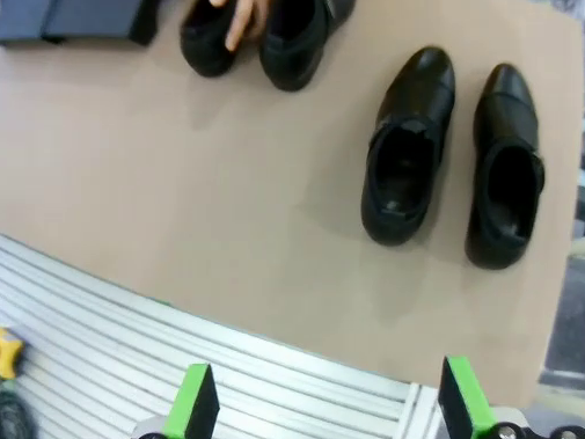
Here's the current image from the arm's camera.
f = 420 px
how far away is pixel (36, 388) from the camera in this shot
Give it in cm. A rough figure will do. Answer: Pixel (36, 388) sits about 67 cm away.
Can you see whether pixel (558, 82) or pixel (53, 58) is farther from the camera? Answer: Looks like pixel (53, 58).
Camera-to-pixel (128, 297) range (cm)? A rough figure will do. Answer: It's roughly 68 cm from the lens.
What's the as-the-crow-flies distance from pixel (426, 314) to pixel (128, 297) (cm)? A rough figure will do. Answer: Around 49 cm.
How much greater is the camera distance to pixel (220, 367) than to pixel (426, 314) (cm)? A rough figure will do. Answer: 16 cm behind.
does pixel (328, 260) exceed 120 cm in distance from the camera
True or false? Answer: false
